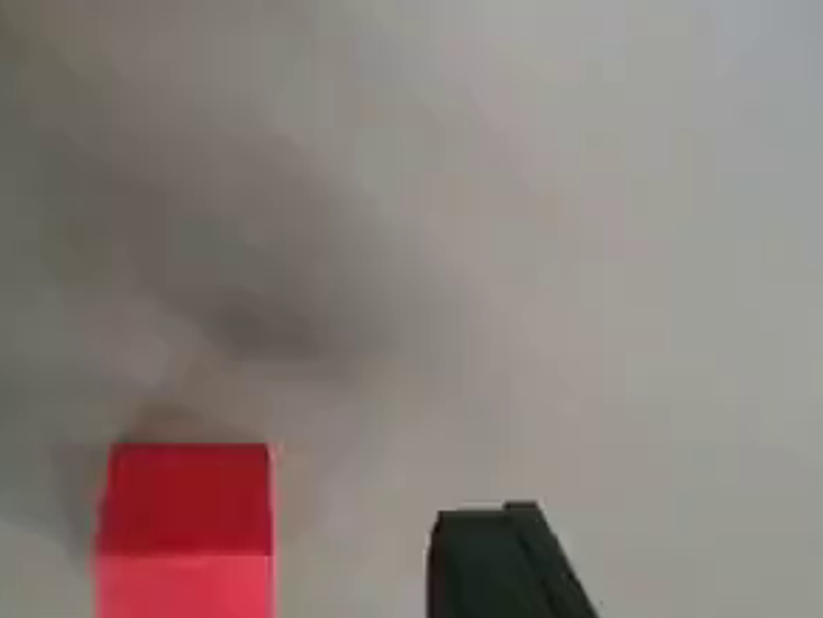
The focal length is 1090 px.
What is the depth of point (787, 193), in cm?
22.0
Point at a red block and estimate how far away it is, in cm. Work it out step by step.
Position in the image: (187, 588)
Endpoints: (97, 565), (271, 565)
Size in pixels = 271 − 97 = 174 px
True size ≈ 3.3 cm
Distance = focal length × true size / size in pixels = 1090 × 3.3 / 174 = 20.7 cm
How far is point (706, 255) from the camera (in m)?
0.224
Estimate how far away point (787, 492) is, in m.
0.249
